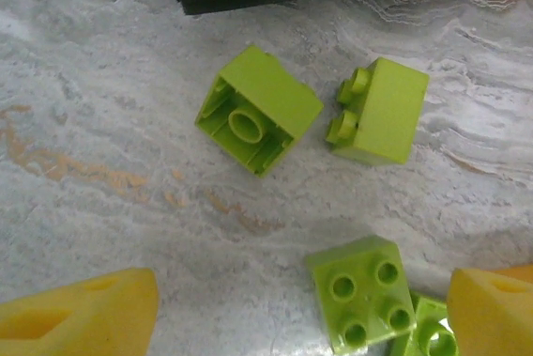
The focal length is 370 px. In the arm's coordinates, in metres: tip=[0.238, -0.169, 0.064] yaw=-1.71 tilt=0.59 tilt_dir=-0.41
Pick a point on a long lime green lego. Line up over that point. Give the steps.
Long lime green lego: pixel (256, 112)
Going straight down, the gripper lands at: (279, 257)
Error right in the image ≈ -0.011 m
Error up in the image ≈ 0.050 m
Image right, in the arm's axes = (cos(yaw), sin(yaw)) = (cos(-1.71), sin(-1.71)) = (-0.139, -0.990)
Image up, in the arm's axes = (-sin(yaw), cos(yaw)) = (0.990, -0.139)
Move = error right * image right + error up * image up = -0.011 * (-0.139, -0.990) + 0.050 * (0.990, -0.139) = (0.051, 0.004) m
New position = tip + move = (0.238, -0.169) + (0.051, 0.004) = (0.289, -0.165) m
Length of the move = sqrt(0.051^2 + 0.004^2) = 0.051 m
Lined up before the move (within 0.02 m)? 0.051 >= 0.02, so no
